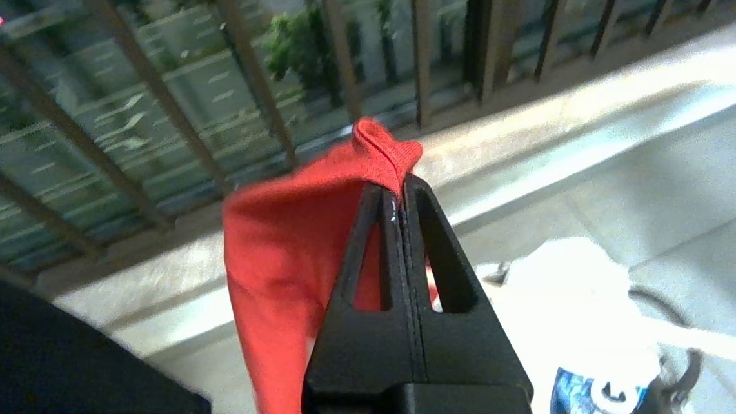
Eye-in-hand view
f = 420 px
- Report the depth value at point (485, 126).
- Somewhere near 83.6 centimetres.
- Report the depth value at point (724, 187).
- Somewhere near 103.1 centimetres.
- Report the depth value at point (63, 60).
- Somewhere near 53.4 centimetres.
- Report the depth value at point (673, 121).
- Somewhere near 107.5 centimetres.
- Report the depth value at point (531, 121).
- Somewhere near 83.1 centimetres.
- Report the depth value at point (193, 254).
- Somewhere near 75.5 centimetres.
